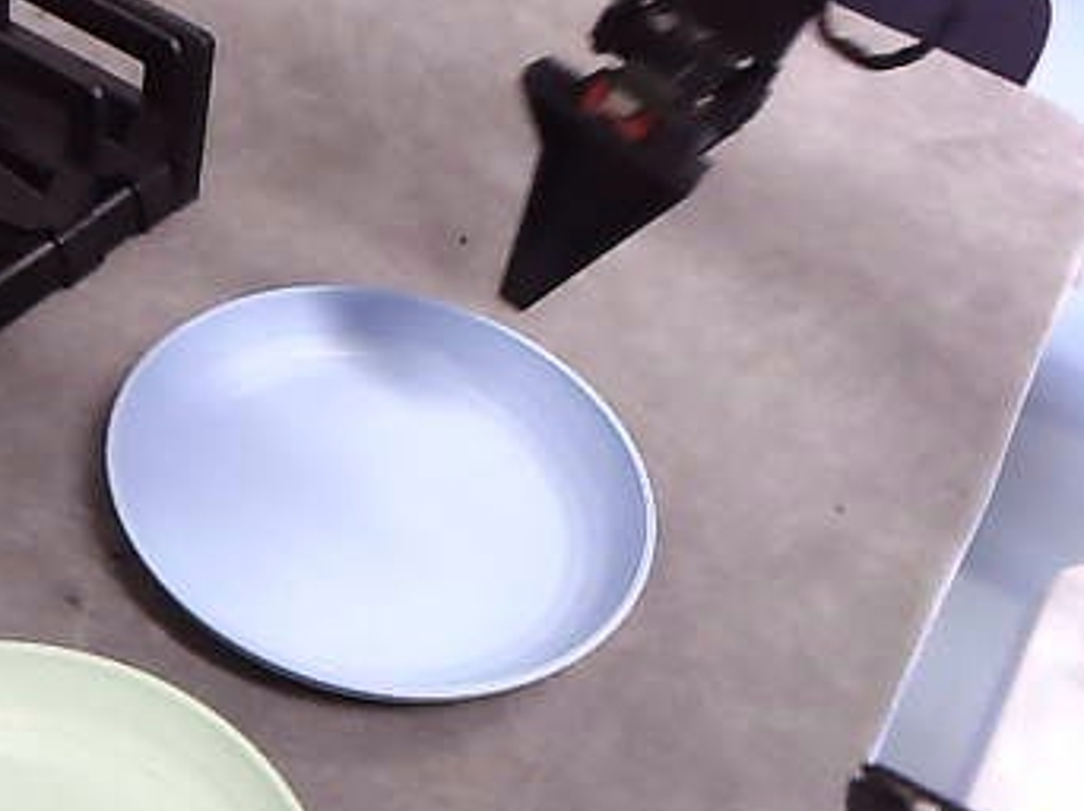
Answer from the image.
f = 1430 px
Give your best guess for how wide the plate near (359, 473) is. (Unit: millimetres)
Something like 199 mm.

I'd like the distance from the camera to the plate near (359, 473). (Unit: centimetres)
Close to 54 cm.

